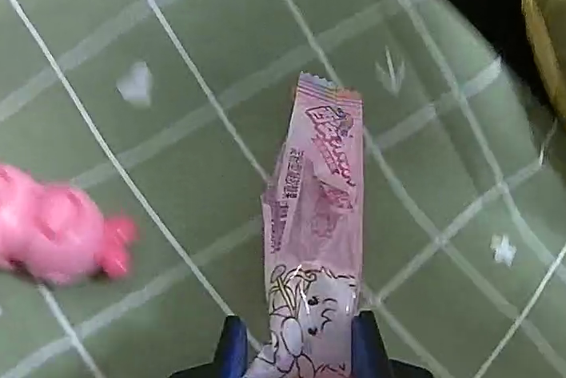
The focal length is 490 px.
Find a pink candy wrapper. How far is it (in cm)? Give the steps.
Position in the image: (301, 372)
Endpoints: (264, 249), (361, 252)
Apparent span = √((361 − 264)² + (252 − 249)²) = 97 px
Real span ≈ 2.6 cm
Depth = focal length × real span / apparent span = 490 × 2.6 / 97 = 13.1 cm
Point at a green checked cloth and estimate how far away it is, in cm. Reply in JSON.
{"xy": [120, 22], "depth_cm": 17.6}
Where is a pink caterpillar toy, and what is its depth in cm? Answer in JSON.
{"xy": [9, 220], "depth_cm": 13.3}
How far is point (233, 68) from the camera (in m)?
0.190
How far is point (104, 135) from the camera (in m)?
0.180
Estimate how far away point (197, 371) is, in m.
0.097
